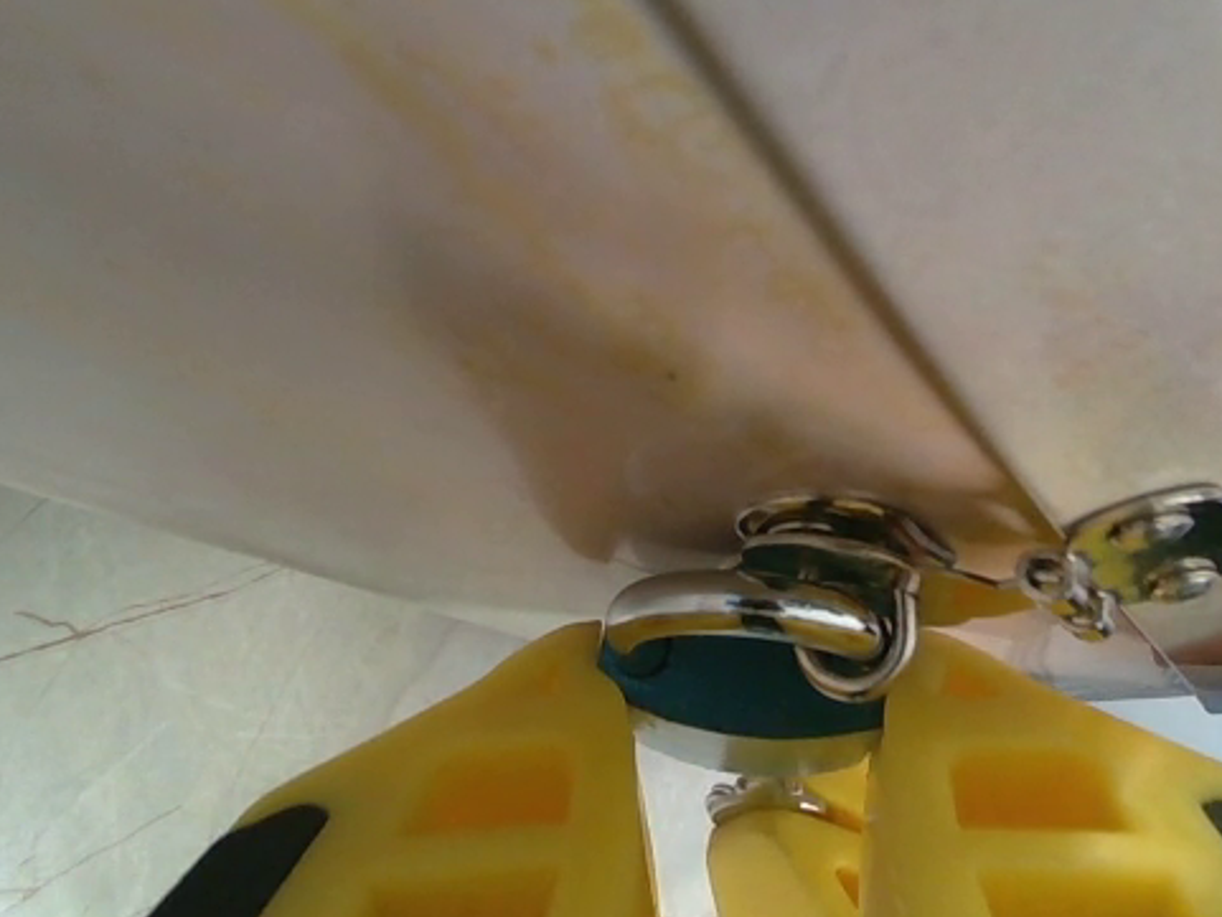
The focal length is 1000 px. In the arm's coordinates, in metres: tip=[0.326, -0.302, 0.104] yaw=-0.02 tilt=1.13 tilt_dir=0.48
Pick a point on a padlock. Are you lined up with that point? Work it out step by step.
Padlock: pixel (717, 684)
Spot straight below the gripper: (201, 583)
Error right in the image ≈ -0.014 m (as if seen from straight overhead; perspective puts the point's pixel right of the landing spot)
Error up in the image ≈ 0.006 m (as if seen from straight overhead; perspective puts the point's pixel below the landing spot)
Image right, in the arm's axes = (cos(yaw), sin(yaw)) = (cos(-0.02), sin(-0.02)) = (1.000, -0.020)
Image up, in the arm's axes = (-sin(yaw), cos(yaw)) = (0.020, 1.000)
Move = error right × image right + error up × image up = -0.014 × (1.000, -0.020) + 0.006 × (0.020, 1.000) = (-0.014, 0.006) m
New position = tip + move = (0.326, -0.302) + (-0.014, 0.006) = (0.312, -0.296) m
Distance to move = √((-0.014)² + 0.006²) = 0.015 m
Lined up (within 0.02 m)? 0.015 < 0.02, so yes
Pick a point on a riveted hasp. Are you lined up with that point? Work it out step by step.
Riveted hasp: pixel (1164, 539)
Spot straight below the gripper: (201, 583)
Error right in the image ≈ 0.006 m
Error up in the image ≈ 0.016 m
Image right, in the arm's axes = (cos(yaw), sin(yaw)) = (cos(-0.02), sin(-0.02)) = (1.000, -0.020)
Image up, in the arm's axes = (-sin(yaw), cos(yaw)) = (0.020, 1.000)
Move = error right × image right + error up × image up = 0.006 × (1.000, -0.020) + 0.016 × (0.020, 1.000) = (0.006, 0.016) m
New position = tip + move = (0.326, -0.302) + (0.006, 0.016) = (0.332, -0.286) m
Distance to move = √(0.006² + 0.016²) = 0.017 m
Lined up (within 0.02 m)? 0.017 < 0.02, so yes
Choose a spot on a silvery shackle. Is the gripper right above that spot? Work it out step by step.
Silvery shackle: pixel (776, 600)
Spot straight below the gripper: (201, 583)
Error right in the image ≈ -0.015 m (as if seen from straight overhead; perspective puts the point's pixel right of the landing spot)
Error up in the image ≈ 0.014 m
Image right, in the arm's axes = (cos(yaw), sin(yaw)) = (cos(-0.02), sin(-0.02)) = (1.000, -0.020)
Image up, in the arm's axes = (-sin(yaw), cos(yaw)) = (0.020, 1.000)
Move = error right × image right + error up × image up = -0.015 × (1.000, -0.020) + 0.014 × (0.020, 1.000) = (-0.015, 0.014) m
New position = tip + move = (0.326, -0.302) + (-0.015, 0.014) = (0.311, -0.288) m
Distance to move = √((-0.015)² + 0.014²) = 0.021 m
Lined up (within 0.02 m)? 0.021 ≥ 0.02, so no
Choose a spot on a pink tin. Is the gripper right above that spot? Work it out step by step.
Pink tin: pixel (717, 90)
Spot straight below the gripper: (201, 583)
Error right in the image ≈ -0.040 m (as if seen from straight overhead; perspective puts the point's pixel right of the landing spot)
Error up in the image ≈ 0.046 m
Image right, in the arm's axes = (cos(yaw), sin(yaw)) = (cos(-0.02), sin(-0.02)) = (1.000, -0.020)
Image up, in the arm's axes = (-sin(yaw), cos(yaw)) = (0.020, 1.000)
Move = error right × image right + error up × image up = -0.040 × (1.000, -0.020) + 0.046 × (0.020, 1.000) = (-0.039, 0.047) m
New position = tip + move = (0.326, -0.302) + (-0.039, 0.047) = (0.287, -0.255) m
Distance to move = √((-0.039)² + 0.047²) = 0.061 m
Lined up (within 0.02 m)? 0.061 ≥ 0.02, so no
